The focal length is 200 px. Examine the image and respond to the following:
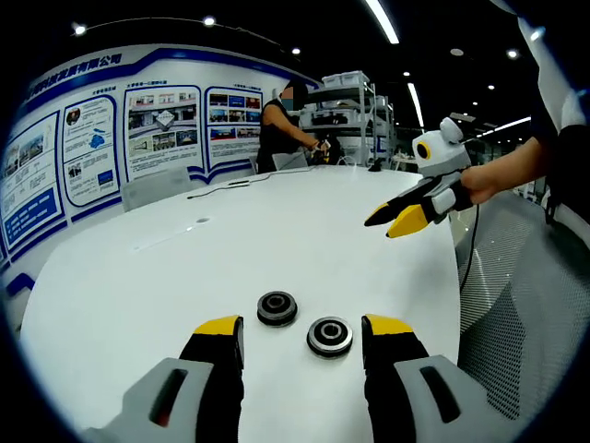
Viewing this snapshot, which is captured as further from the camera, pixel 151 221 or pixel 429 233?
pixel 151 221

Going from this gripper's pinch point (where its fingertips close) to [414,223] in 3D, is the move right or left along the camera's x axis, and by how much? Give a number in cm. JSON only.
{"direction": "right", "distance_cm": 11.7}

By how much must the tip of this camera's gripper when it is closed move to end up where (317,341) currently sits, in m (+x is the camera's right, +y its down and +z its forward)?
(0.012, 0.043, 0.035)

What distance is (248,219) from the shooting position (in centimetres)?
49.6

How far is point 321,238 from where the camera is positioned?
37.9 cm

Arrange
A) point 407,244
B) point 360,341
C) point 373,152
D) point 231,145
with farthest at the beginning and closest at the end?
1. point 373,152
2. point 231,145
3. point 407,244
4. point 360,341

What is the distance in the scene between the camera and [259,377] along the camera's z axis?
0.430 ft

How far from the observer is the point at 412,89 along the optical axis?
10.476 ft

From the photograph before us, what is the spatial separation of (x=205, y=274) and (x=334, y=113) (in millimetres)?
2616

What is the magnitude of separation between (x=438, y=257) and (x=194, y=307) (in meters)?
0.391

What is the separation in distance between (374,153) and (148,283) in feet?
10.688

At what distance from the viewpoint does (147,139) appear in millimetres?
1396

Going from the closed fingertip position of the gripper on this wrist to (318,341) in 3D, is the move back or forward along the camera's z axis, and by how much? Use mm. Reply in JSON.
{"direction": "forward", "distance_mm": 35}

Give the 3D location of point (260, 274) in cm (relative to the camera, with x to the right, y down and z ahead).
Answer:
(-5.9, 7.1, 27.8)

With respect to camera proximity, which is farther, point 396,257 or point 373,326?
point 396,257

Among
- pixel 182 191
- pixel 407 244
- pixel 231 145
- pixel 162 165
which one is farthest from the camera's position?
pixel 231 145

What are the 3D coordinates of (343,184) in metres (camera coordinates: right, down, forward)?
(0.202, -0.198, 0.887)

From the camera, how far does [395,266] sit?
27.6 cm

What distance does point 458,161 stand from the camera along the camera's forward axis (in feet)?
0.592

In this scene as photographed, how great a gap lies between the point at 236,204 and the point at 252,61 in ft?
8.923

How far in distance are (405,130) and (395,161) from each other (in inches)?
56.51

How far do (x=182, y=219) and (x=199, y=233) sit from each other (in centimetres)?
17.1

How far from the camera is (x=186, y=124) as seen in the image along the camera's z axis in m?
1.708

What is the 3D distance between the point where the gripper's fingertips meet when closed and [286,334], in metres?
0.084

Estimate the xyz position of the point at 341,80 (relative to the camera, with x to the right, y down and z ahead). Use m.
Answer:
(0.550, -1.937, 2.037)

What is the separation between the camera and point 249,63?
1992 millimetres

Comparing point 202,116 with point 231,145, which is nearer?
point 202,116
